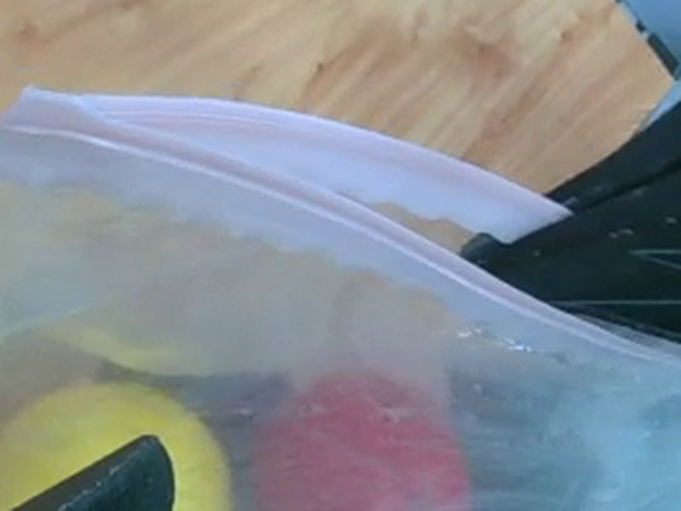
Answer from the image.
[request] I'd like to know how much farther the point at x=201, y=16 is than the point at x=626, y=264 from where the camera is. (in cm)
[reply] 34.6 centimetres.
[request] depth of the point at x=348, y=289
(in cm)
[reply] It's 18.0 centimetres away.
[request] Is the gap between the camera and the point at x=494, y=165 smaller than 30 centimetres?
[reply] No.
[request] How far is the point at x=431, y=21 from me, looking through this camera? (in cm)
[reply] Estimated at 63.1 centimetres.
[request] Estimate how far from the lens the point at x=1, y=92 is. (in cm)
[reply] It's 46.7 centimetres away.
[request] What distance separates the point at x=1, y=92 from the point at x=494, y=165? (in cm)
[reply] My estimate is 29.1 centimetres.
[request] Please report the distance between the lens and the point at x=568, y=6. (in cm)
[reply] Somewhere near 71.2 centimetres.
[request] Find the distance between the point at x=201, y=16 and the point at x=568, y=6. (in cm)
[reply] I'd say 29.8 centimetres.
